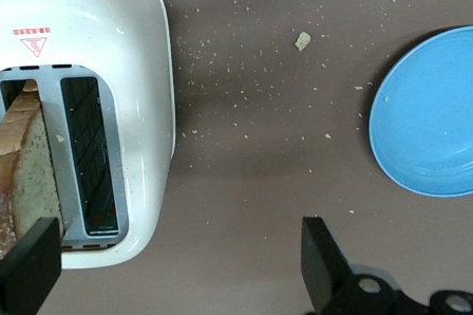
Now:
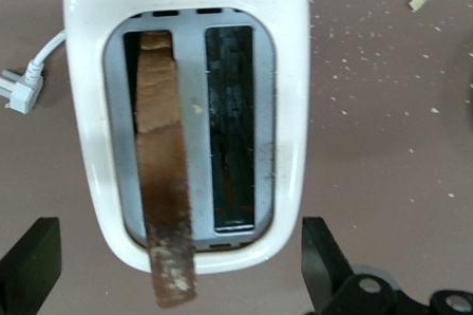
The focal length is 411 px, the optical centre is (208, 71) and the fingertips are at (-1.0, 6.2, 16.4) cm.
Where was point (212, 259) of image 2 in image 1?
[83, 256]
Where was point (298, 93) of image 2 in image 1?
[135, 128]
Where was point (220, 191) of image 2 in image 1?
[98, 203]
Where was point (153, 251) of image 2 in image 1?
out of view
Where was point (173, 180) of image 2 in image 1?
out of view
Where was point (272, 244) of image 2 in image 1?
[132, 246]
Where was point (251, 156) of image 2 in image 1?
[112, 176]
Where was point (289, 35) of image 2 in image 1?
[122, 84]
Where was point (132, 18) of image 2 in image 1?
[4, 71]
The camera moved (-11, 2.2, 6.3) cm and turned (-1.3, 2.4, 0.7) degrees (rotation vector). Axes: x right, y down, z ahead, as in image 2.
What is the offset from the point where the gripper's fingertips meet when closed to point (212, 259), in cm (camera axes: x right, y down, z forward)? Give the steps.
Match in image 1: (83, 256)
Lens distortion: small
With the camera's turn undone = (83, 256) rotated by (1.3, -2.4, -0.7) degrees = (68, 249)
Shift in x = 68 - 212 = -144 px
Pixels from centre = 68 - 208 = -140 px
Depth = (focal length * move right - pixels from centre * move ahead) / shift = (411 * (-11) - (-140) * 6.3) / (-144) = (-4521 - (-882)) / (-144) = -3639 / (-144) = 25.3 cm
Right of the camera = (x - centre x) * depth / focal length = (212 - 208) * 25.3 / 411 = 0.2 cm
Down from the camera = (y - centre y) * depth / focal length = (259 - 71) * 25.3 / 411 = 11.6 cm
From the fingertips = (right, down, depth) - fingertips = (0.2, 11.6, 25.3) - (-1.0, 6.2, 16.4) = (1.2, 5.4, 8.9) cm
Would the fingertips close on that exact spot? no
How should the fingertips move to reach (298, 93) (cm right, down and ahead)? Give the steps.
Match in image 1: (135, 128)
Lens distortion: small
With the camera's turn undone = (135, 128) rotated by (1.3, -2.4, -0.7) degrees = (118, 120)
Shift in x = 118 - 298 = -180 px
Pixels from centre = 118 - 208 = -90 px
Depth = (focal length * move right - pixels from centre * move ahead) / shift = (411 * (-11) - (-90) * 6.3) / (-180) = (-4521 - (-567)) / (-180) = -3954 / (-180) = 22.0 cm
Right of the camera = (x - centre x) * depth / focal length = (298 - 208) * 22.0 / 411 = 4.8 cm
Down from the camera = (y - centre y) * depth / focal length = (93 - 71) * 22.0 / 411 = 1.2 cm
From the fingertips = (right, down, depth) - fingertips = (4.8, 1.2, 22.0) - (-1.0, 6.2, 16.4) = (5.8, -5.0, 5.6) cm
Would the fingertips close on that exact spot? no
